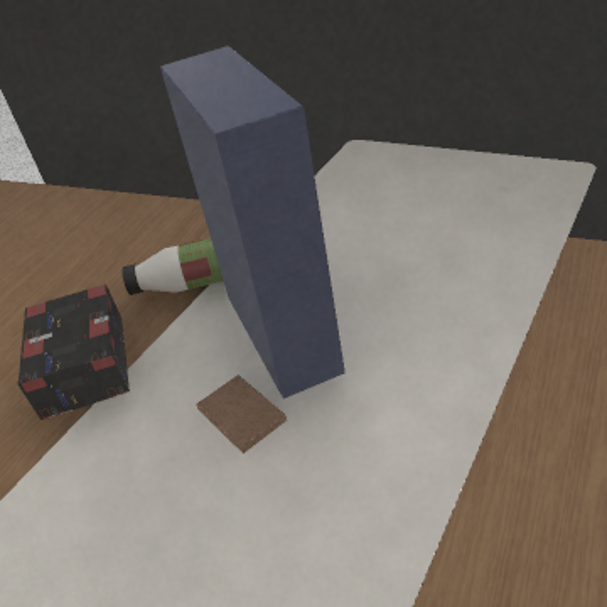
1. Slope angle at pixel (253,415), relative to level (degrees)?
~0°.
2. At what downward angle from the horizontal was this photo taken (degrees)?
~40°.
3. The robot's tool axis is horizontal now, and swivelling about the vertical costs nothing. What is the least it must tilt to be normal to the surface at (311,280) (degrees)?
~0°.
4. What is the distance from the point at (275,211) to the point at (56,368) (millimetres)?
~241 mm.
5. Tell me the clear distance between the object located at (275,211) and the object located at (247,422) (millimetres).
~12 mm.
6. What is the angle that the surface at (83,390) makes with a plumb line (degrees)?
~0°.
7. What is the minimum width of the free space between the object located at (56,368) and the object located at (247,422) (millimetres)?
~71 mm.
